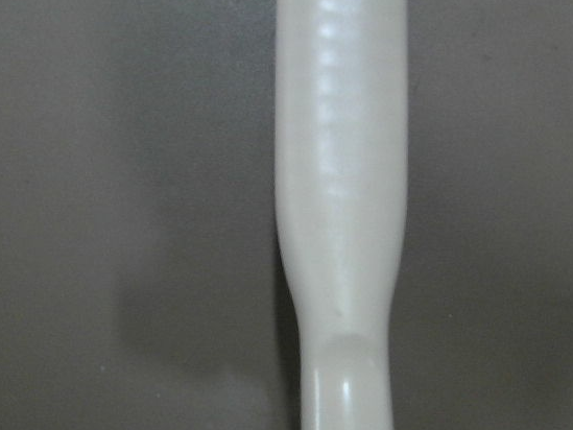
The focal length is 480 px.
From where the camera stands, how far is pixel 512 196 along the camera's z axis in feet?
0.683

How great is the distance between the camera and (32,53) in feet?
0.681

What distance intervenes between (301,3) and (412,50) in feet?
0.320

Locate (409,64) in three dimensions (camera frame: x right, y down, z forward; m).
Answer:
(0.053, -0.065, 0.209)

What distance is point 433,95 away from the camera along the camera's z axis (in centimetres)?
20.9

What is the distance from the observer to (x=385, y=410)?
0.116 metres

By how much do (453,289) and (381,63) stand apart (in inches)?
4.69

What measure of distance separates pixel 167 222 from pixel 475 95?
0.144m

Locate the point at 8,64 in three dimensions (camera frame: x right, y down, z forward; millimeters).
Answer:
(-118, -64, 207)

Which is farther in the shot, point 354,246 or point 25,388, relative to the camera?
point 25,388

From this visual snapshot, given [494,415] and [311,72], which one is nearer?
[311,72]

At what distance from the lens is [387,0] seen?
0.127 metres

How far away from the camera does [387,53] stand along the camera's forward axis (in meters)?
0.126

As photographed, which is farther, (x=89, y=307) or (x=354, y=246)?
(x=89, y=307)

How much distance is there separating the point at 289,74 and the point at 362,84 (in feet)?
0.064

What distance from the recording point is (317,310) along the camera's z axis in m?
0.119

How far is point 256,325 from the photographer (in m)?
0.206

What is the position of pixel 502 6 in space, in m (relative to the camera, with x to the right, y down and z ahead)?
(0.094, -0.091, 0.210)

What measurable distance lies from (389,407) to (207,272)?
109 mm

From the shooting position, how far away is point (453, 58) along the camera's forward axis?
0.686ft

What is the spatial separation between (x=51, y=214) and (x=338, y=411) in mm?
153
